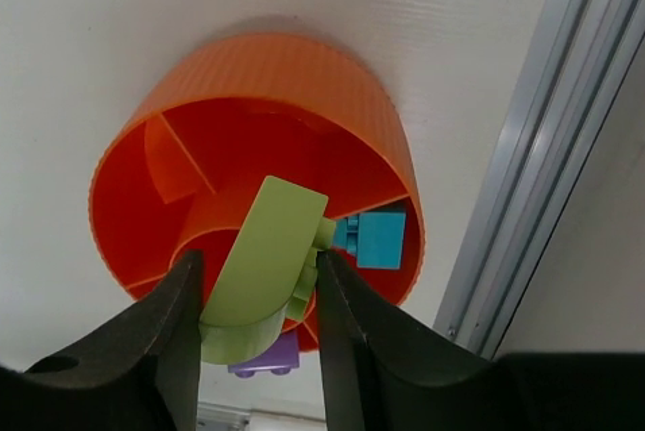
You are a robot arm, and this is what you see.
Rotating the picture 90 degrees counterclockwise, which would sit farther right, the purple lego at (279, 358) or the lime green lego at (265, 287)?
The purple lego
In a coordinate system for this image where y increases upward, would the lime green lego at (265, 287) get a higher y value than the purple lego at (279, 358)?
Yes
